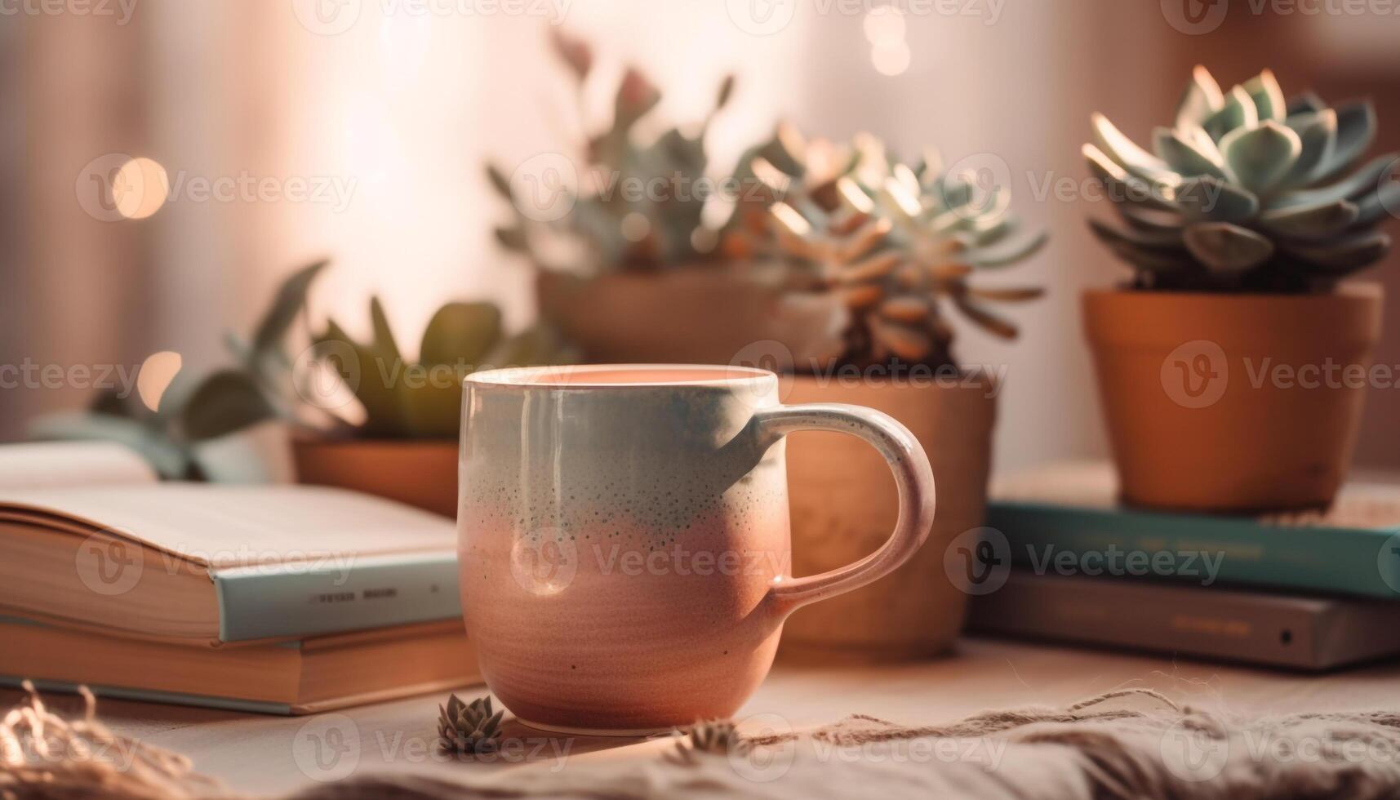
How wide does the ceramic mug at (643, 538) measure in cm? 12.6 centimetres
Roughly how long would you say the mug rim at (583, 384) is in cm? 8.7 centimetres
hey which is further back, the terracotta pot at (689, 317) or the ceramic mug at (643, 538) the terracotta pot
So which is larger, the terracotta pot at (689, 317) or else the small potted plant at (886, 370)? the small potted plant
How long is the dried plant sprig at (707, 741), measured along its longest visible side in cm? 1.9 centimetres
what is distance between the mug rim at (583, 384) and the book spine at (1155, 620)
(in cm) 22.1 centimetres
